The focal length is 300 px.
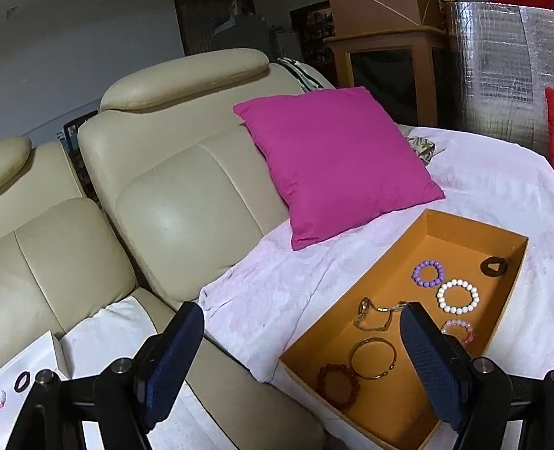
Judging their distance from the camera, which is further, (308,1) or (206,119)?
(308,1)

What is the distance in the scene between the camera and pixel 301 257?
551 millimetres

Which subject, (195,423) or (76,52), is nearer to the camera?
(195,423)

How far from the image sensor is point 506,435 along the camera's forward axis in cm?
18.7

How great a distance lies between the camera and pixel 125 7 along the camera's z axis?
2.67 m

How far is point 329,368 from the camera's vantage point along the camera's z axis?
342 millimetres

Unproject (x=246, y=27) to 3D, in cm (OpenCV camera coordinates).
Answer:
(-49.9, -288.7, 360.5)

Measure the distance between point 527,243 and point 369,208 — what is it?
0.32 m

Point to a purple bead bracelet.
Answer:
(428, 272)

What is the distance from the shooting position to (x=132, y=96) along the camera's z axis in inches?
23.08

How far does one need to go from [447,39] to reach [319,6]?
381.6 cm

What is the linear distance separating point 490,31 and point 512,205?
76.5 cm

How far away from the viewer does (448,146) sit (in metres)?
0.71

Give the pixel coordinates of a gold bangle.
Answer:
(373, 351)

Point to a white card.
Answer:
(13,387)

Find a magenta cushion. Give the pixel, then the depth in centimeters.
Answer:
(334,157), 58.2 centimeters

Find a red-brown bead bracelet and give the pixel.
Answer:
(339,385)

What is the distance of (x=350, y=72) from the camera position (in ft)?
3.43

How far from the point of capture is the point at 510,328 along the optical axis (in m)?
0.29

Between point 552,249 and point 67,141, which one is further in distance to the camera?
point 67,141

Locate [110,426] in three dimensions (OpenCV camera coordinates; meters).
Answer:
(-0.042, 0.049, 0.051)

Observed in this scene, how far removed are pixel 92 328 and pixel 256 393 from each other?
36.2cm

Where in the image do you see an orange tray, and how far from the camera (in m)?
[458,246], 0.439 m
